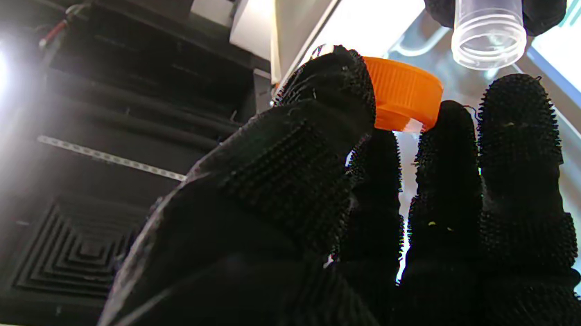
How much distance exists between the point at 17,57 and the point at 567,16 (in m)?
3.290

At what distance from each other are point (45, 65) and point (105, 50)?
55.8 centimetres

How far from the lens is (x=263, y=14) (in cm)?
329.8

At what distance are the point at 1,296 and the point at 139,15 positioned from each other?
2363 millimetres

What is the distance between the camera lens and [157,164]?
262.5cm

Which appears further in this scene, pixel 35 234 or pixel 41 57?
pixel 41 57

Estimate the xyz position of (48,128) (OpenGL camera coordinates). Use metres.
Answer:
(-1.495, 0.219, -2.600)

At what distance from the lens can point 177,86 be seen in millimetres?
3549

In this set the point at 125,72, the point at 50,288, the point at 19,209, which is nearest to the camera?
the point at 50,288

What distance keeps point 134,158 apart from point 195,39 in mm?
1301

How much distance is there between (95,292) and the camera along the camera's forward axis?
6.217 feet

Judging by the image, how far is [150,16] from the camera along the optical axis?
340.3 centimetres

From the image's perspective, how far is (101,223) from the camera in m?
2.135

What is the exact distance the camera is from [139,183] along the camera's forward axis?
243.0cm

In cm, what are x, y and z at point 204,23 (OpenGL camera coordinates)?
(-77.8, 129.3, -363.5)

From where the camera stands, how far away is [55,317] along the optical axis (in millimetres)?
1794

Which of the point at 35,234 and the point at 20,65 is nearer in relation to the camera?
the point at 35,234

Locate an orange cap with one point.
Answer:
(402,94)
